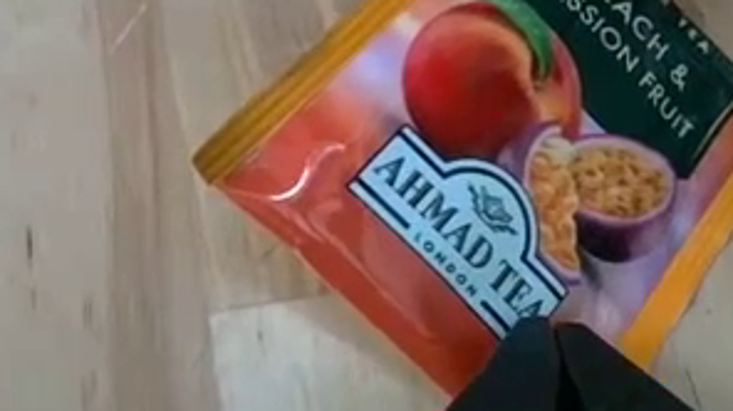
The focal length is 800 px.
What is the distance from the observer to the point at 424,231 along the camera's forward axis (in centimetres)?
11.0

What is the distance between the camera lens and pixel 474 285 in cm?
10.8

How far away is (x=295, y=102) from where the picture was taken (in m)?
0.11

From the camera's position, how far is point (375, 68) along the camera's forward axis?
0.379 ft

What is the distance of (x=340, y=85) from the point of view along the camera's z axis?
115 millimetres

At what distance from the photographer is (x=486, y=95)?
11.5cm

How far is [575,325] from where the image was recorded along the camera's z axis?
0.330 ft

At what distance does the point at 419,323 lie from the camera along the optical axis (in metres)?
0.11

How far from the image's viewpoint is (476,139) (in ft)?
0.37
